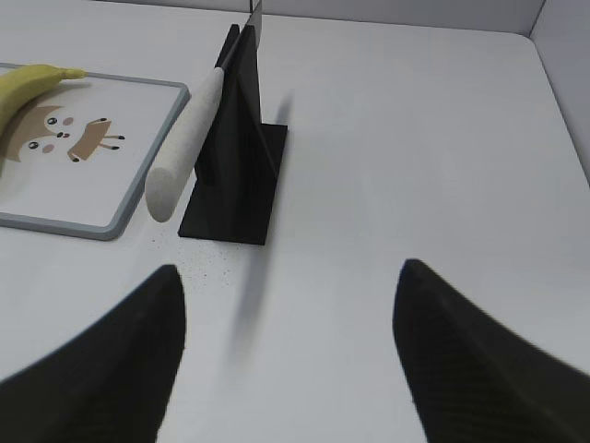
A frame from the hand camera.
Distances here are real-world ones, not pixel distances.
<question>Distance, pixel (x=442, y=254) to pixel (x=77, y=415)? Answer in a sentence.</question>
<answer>The distance is about 370 mm.</answer>
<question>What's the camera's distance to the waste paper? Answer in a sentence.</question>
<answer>I can't find the waste paper in this picture.</answer>
